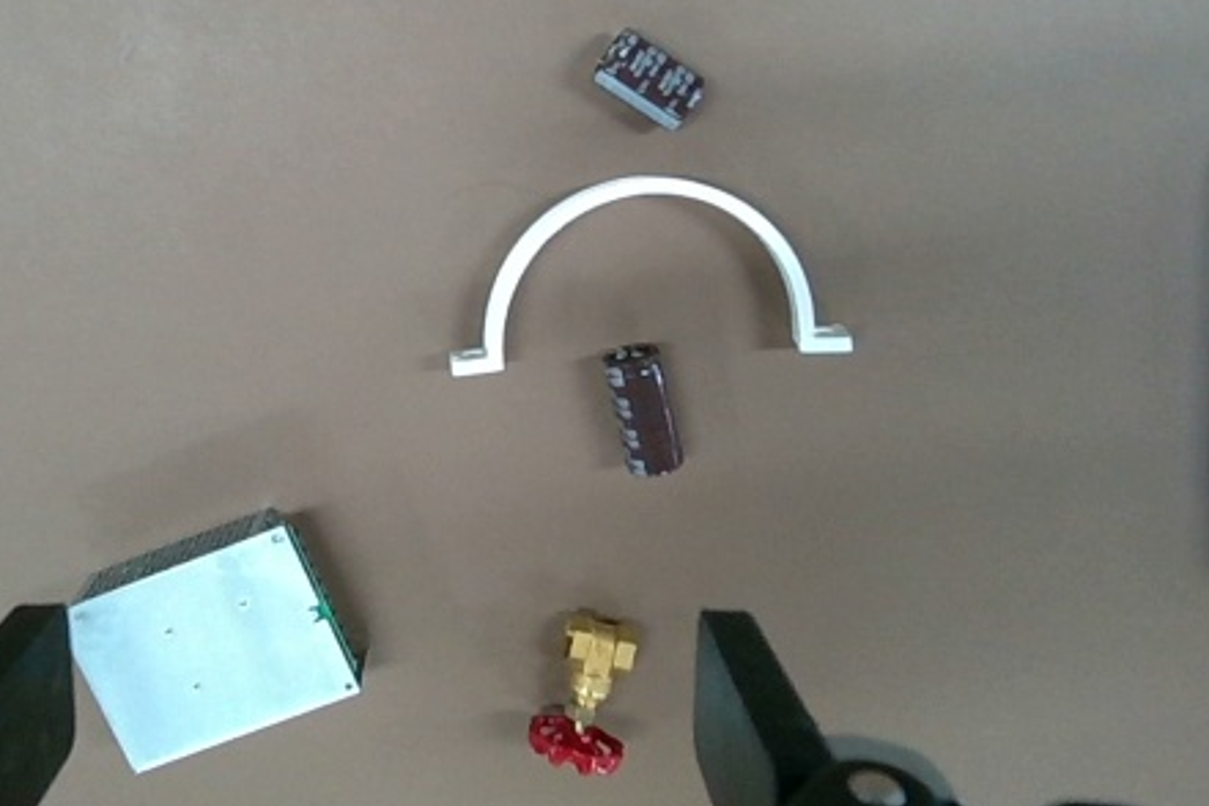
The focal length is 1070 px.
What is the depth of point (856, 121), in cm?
52.8
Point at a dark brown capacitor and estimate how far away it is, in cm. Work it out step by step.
Position in the image: (634, 365)
Edge pixels: (628, 345), (658, 476)
Size in the image = √((658 − 628)² + (476 − 345)²) = 134 px
True size ≈ 6.8 cm
Distance from the camera = focal length × true size / size in the image = 1070 × 6.8 / 134 = 54.3 cm
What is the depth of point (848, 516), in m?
0.563
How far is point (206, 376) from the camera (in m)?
0.554
